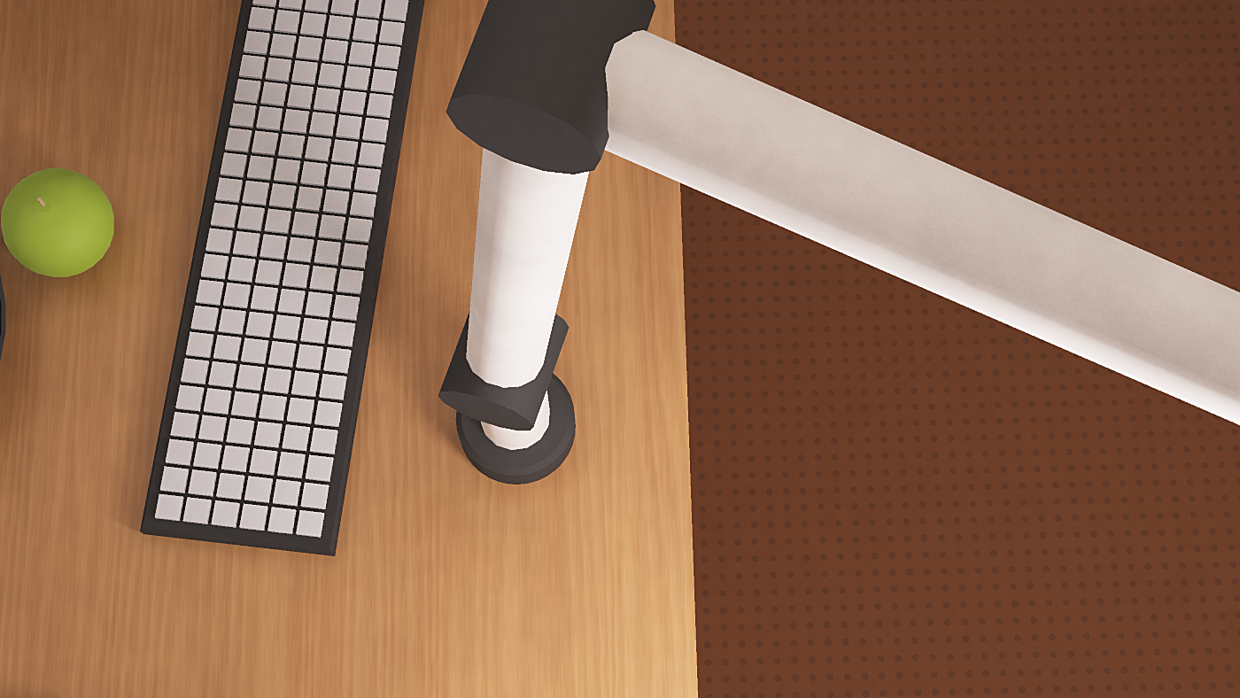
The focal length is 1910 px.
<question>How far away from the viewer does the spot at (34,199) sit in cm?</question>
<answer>128</answer>
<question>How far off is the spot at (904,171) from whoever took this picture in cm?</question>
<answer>71</answer>
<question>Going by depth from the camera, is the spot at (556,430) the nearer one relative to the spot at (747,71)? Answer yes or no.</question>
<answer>yes</answer>
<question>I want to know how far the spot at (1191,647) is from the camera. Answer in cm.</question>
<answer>201</answer>
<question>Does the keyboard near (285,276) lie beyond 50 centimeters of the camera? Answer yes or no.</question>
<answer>yes</answer>
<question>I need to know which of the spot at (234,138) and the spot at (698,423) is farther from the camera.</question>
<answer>spot at (698,423)</answer>
